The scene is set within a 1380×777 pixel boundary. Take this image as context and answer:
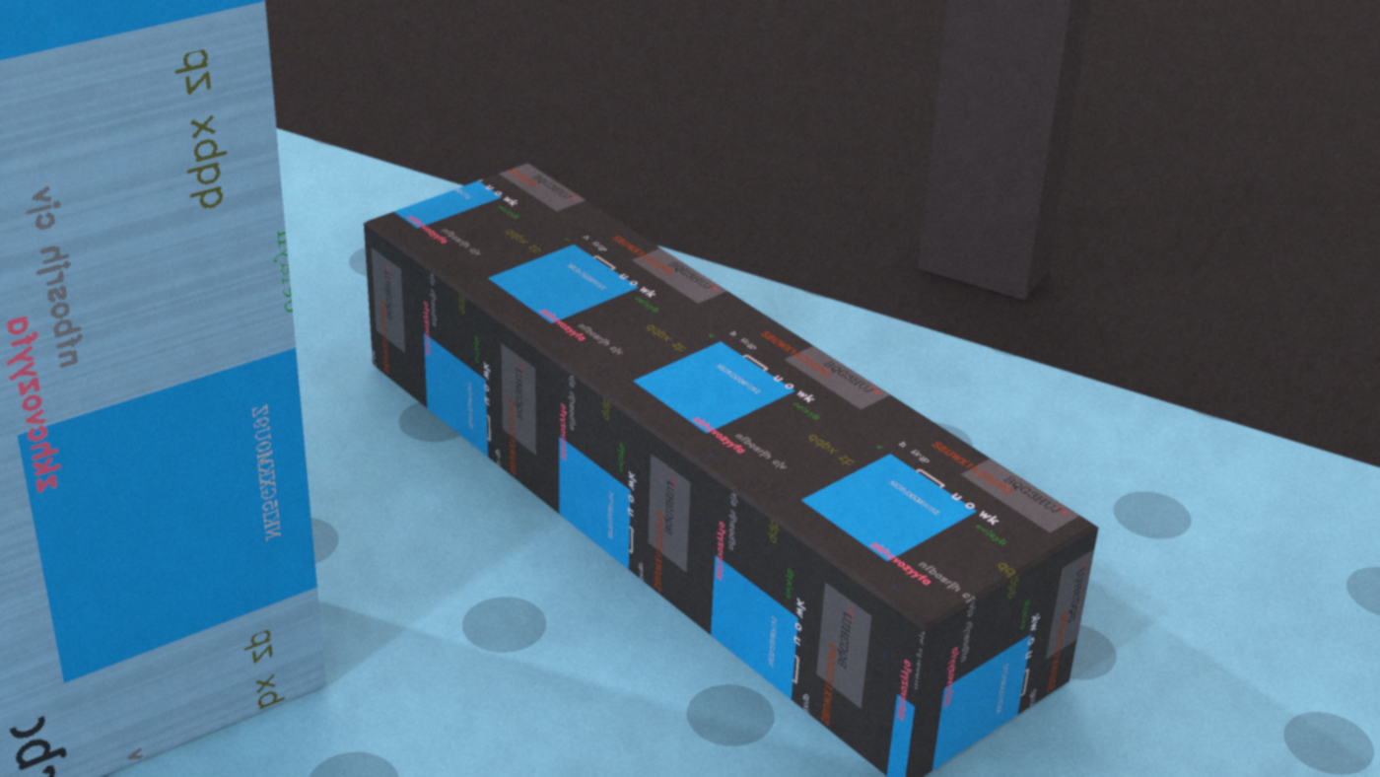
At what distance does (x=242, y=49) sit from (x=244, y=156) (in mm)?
18

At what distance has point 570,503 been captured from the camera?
1.424 ft

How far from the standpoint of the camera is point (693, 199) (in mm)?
2341

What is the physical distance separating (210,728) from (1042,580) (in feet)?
0.518

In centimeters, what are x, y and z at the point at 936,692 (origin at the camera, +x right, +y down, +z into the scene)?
(4.5, 5.5, 36.7)

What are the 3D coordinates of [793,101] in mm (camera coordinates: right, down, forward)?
(131, -363, 2558)

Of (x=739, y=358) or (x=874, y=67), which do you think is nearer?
(x=739, y=358)

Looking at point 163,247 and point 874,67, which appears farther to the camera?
point 874,67

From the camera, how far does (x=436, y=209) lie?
1.531 ft

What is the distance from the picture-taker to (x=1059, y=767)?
0.383 meters

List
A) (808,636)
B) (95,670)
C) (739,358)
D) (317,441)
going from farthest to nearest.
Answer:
(317,441)
(739,358)
(808,636)
(95,670)

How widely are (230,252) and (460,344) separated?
0.119 m

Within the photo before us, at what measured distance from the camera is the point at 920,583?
36.3cm

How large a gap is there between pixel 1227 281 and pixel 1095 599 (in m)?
1.886

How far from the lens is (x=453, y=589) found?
419 mm

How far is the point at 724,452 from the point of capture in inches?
15.49

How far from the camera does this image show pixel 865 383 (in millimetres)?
415
